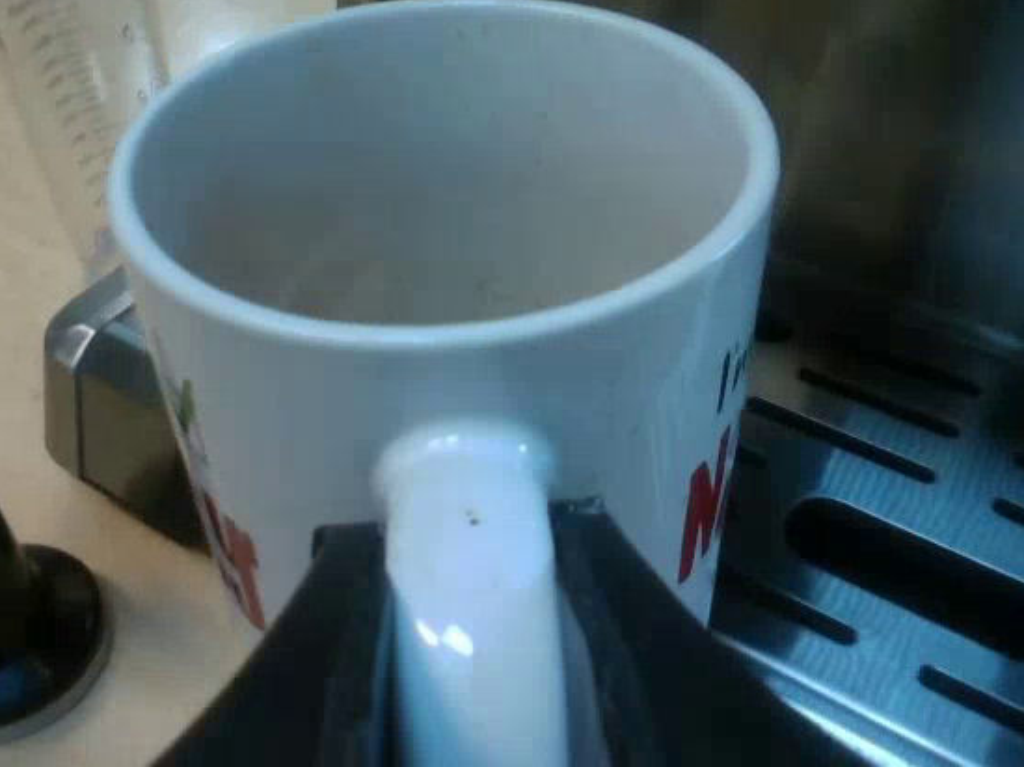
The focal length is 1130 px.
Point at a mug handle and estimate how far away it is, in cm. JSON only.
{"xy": [462, 486], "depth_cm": 11.1}
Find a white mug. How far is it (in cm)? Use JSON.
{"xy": [440, 241], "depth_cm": 19.0}
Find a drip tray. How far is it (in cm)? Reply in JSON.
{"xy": [879, 576], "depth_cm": 23.2}
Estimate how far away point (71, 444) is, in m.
0.306
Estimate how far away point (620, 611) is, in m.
0.087
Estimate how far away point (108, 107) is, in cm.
33.7
